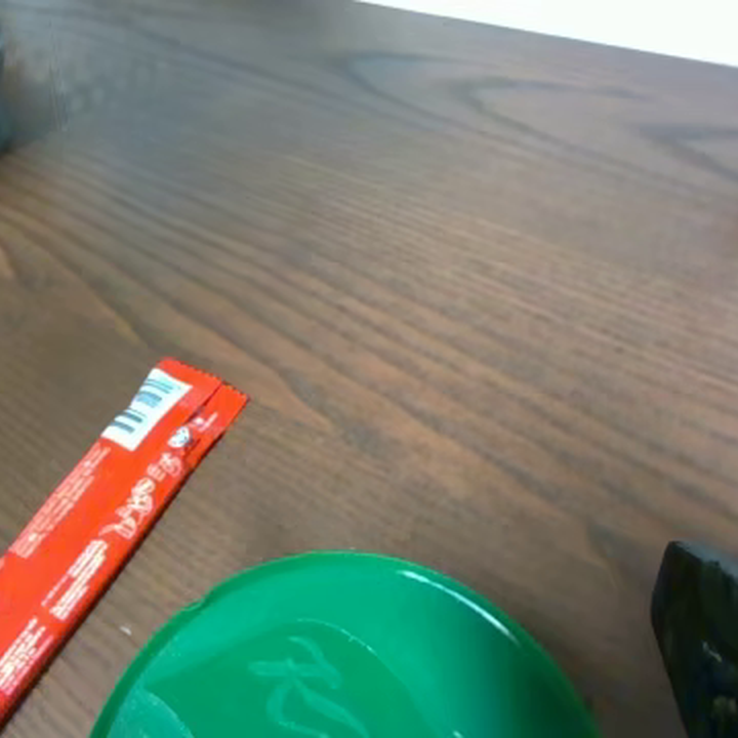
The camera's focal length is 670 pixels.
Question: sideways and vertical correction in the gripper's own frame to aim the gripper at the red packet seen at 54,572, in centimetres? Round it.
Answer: You'd move 7 centimetres to the left and 5 centimetres down.

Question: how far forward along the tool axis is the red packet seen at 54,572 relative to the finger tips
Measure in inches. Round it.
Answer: The red packet seen at 54,572: 3 inches.

